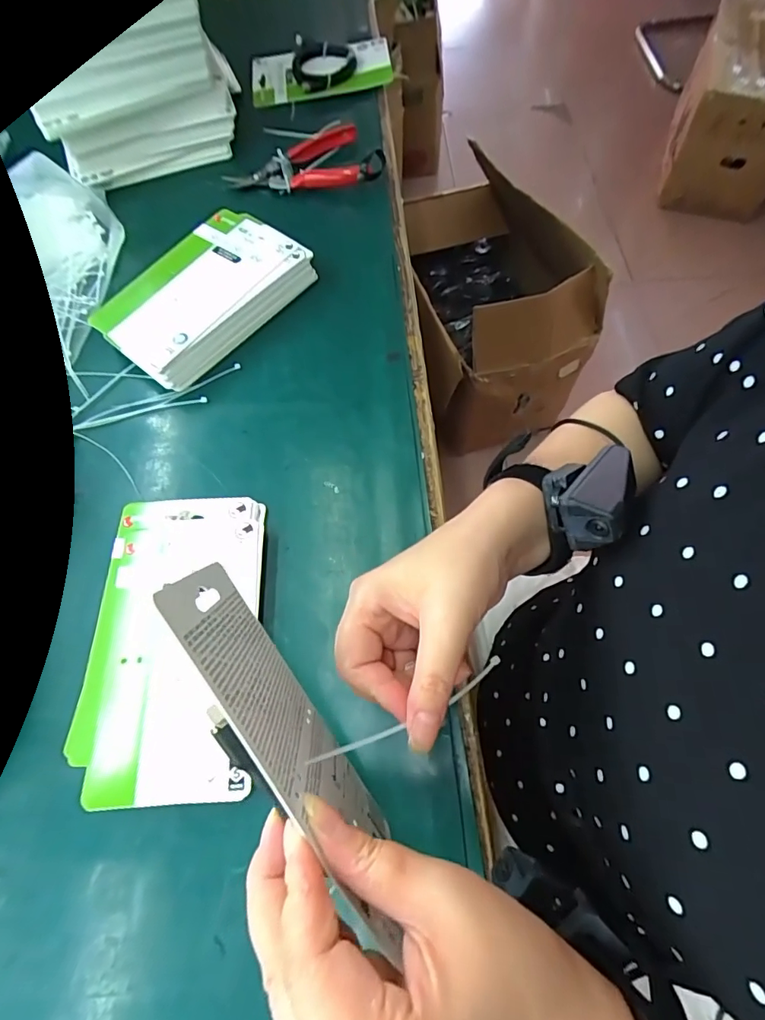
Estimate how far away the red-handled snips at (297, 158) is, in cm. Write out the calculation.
Opposite edges: (237, 189), (379, 149)
True size ~ 16.2 cm
Size in pixels = sqrt((379 - 237)**2 + (189 - 149)**2) = 148 px
Focal length ~ 480 px
Distance from the camera = focal length * true size / size in pixels = 480 * 16.2 / 148 = 52.5 cm
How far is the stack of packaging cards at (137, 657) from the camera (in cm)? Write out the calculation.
Opposite edges: (175, 499), (159, 806)
True size ~ 21.2 cm
Size in pixels = sqrt((175 - 159)**2 + (806 - 499)**2) = 307 px
Distance from the camera = focal length * true size / size in pixels = 480 * 21.2 / 307 = 33.1 cm
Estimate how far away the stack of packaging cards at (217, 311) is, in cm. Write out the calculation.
Opposite edges: (129, 359), (281, 232)
True size ~ 18.5 cm
Size in pixels = sqrt((281 - 129)**2 + (359 - 232)**2) = 198 px
Distance from the camera = focal length * true size / size in pixels = 480 * 18.5 / 198 = 44.8 cm
